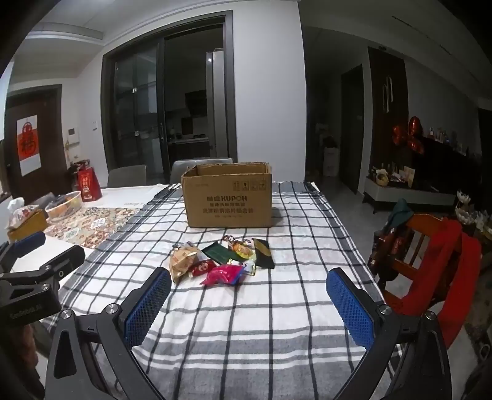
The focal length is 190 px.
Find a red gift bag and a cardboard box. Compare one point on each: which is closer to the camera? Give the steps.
Red gift bag: pixel (89, 186), depth ≈ 77.3 cm
Cardboard box: pixel (223, 195), depth ≈ 47.4 cm
Depths: 47.4 < 77.3
Answer: cardboard box
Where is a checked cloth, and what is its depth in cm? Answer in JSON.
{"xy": [269, 336], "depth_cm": 23.4}
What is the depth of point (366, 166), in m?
2.266
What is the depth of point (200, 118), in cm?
352.8
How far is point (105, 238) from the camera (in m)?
0.476
